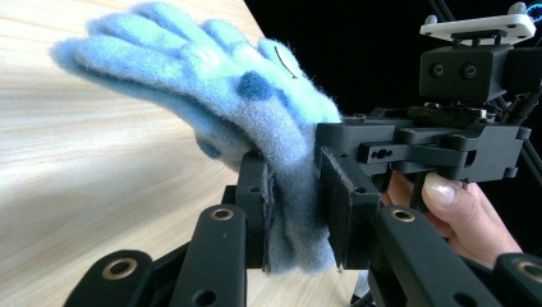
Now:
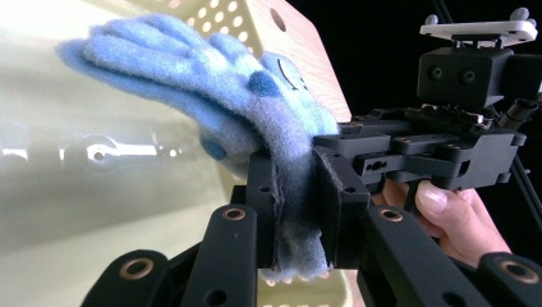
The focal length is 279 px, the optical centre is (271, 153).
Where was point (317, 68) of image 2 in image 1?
[214, 13]
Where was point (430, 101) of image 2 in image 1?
moved
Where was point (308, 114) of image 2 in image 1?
moved
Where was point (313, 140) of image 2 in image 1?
moved
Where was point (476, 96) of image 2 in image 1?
moved
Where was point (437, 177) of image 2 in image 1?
moved
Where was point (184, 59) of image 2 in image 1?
moved
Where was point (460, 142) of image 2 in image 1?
moved
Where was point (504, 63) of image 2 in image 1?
moved
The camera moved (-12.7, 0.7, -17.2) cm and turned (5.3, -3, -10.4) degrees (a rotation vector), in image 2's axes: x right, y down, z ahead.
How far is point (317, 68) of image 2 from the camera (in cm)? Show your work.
In image 1: (214, 13)
Lens distortion: small
With the camera's turn undone = (214, 13) rotated by (-5.3, 3, 10.4) degrees = (254, 38)
Shift in x = 254 - 317 = -63 px
Pixels from centre = 254 - 271 = -17 px
Depth = (focal length · move right - pixels from centre · move ahead) / shift = (279 · (-12.7) - (-17) · (-17.2)) / (-63) = (-3543.3 - 292.4) / (-63) = -3835.7 / (-63) = 60.9 cm
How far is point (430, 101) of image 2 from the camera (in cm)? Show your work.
In image 1: it moved, so can't triangulate
Estimated depth ≈ 18.2 cm
